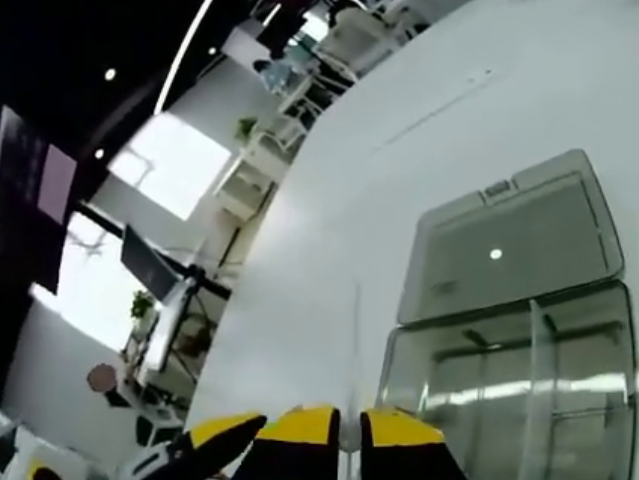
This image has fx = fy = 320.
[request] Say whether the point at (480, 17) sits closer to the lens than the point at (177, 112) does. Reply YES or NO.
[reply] YES
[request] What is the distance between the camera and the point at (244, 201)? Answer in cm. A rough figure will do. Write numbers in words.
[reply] Four hundred seventy-two centimetres
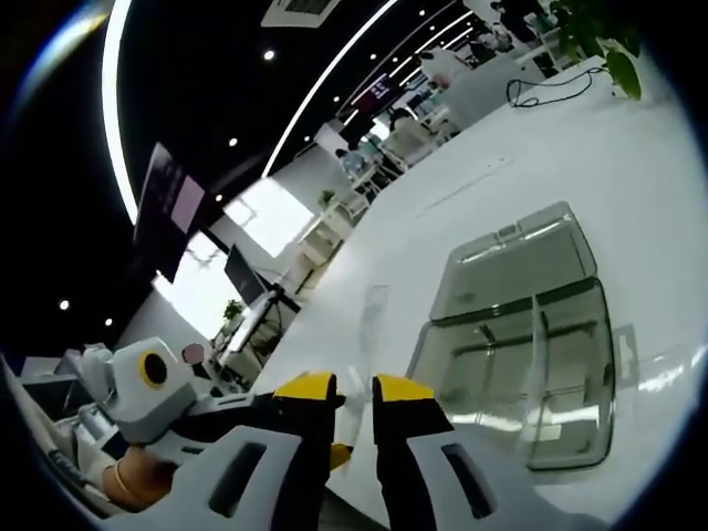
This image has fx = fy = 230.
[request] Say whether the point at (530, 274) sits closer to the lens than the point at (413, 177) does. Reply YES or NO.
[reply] YES
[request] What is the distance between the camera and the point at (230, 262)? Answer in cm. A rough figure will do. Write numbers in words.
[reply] Eighty-nine centimetres
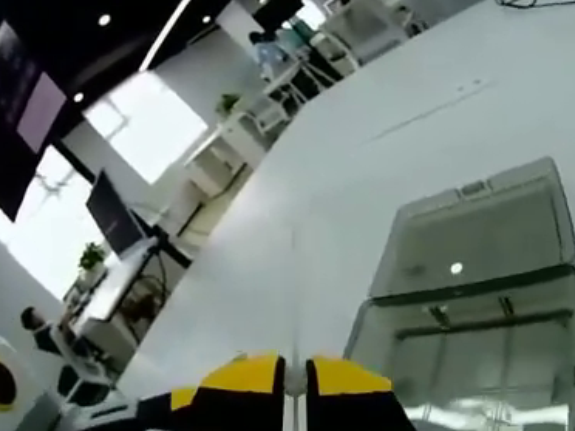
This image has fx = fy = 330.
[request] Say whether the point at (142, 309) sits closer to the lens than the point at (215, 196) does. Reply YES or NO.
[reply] YES
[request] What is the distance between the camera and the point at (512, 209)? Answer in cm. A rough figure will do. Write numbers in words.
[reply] Twenty-one centimetres
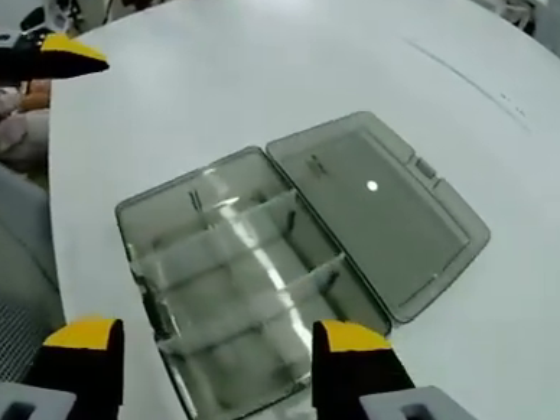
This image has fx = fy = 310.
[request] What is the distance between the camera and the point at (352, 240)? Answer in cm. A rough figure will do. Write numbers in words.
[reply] Twenty centimetres
